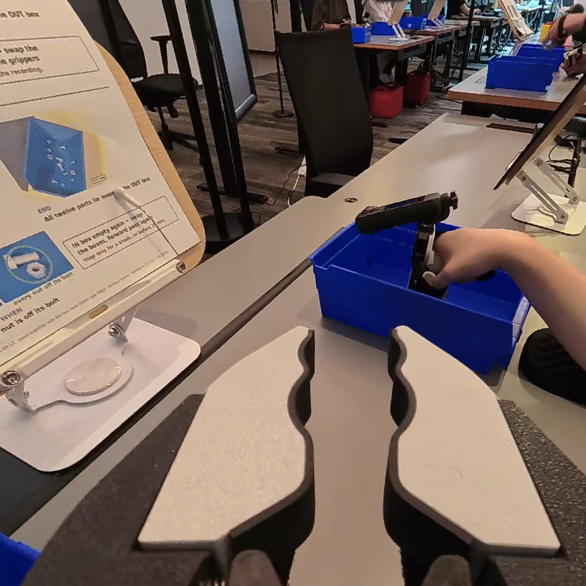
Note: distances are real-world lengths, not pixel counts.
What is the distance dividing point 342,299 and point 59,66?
368 mm

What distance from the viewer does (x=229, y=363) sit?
53.0 centimetres

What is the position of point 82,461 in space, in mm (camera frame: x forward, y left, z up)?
(427, 218, -184)

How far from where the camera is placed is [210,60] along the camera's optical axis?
2.533 m

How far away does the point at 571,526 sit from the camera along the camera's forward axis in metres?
0.053

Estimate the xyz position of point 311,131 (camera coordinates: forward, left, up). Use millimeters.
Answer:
(1476, -90, 552)

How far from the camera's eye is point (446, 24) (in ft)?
16.954

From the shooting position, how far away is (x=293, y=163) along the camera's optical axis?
3.497m

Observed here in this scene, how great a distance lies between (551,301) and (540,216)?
0.646m

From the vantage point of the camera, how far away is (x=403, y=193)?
1087 mm

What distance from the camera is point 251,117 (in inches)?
189.35

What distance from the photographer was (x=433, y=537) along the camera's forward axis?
58mm

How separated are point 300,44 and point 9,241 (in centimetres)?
133.9

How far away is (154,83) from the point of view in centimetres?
332.1

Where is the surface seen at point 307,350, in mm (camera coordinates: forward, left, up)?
(114, -6, -18)
